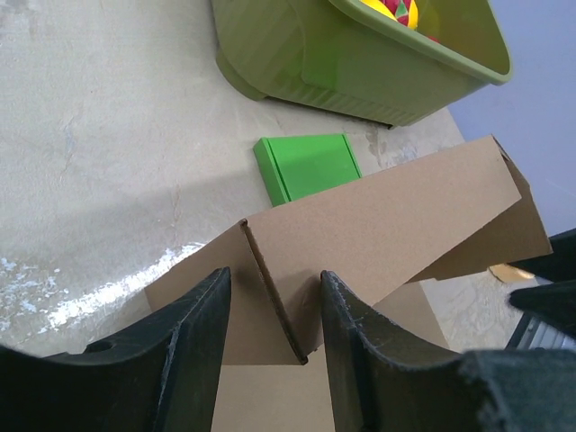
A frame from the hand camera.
Give me the depth of the surface at (427, 309).
(a) 86.6 centimeters
(b) 47.0 centimeters
(c) 159.6 centimeters
-> b
For this photo, is the surface at (382, 128) or the surface at (161, 112) closer to the camera?
(a) the surface at (382, 128)
(b) the surface at (161, 112)
-> b
the depth at the surface at (464, 90)?
(a) 44.5 centimeters
(b) 25.4 centimeters
(c) 14.5 centimeters
(d) 8.3 centimeters
-> a
